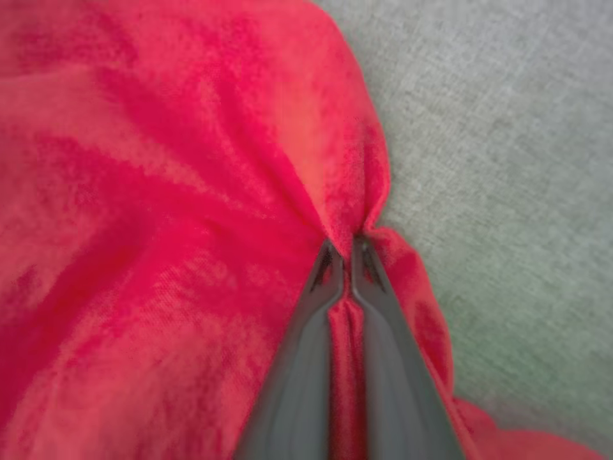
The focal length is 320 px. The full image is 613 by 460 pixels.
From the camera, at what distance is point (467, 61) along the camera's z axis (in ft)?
0.282

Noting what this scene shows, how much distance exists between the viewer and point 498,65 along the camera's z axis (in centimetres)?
8.4

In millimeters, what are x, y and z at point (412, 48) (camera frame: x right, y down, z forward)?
(32, -55, 90)

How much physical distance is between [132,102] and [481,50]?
120mm

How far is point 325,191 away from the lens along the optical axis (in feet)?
0.296

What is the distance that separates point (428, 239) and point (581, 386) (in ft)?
0.203

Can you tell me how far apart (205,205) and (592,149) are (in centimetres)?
12.1

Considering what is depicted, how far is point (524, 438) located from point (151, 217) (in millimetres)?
142

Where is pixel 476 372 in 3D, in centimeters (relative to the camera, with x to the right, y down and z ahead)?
(5.1, 4.3, 8.8)

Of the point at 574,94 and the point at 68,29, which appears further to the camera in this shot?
the point at 68,29

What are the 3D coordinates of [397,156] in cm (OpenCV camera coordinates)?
(2.8, -2.3, 9.3)

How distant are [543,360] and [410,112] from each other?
0.084 m

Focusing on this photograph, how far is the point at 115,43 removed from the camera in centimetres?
12.0

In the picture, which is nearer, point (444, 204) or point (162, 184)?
point (444, 204)

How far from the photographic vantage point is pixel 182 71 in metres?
0.113

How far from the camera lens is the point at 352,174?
0.088 m

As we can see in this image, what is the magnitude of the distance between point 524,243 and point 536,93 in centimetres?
4.3

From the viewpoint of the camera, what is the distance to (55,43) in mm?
125

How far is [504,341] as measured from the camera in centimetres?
8.6

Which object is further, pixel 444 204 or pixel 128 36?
pixel 128 36

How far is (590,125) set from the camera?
7.7cm
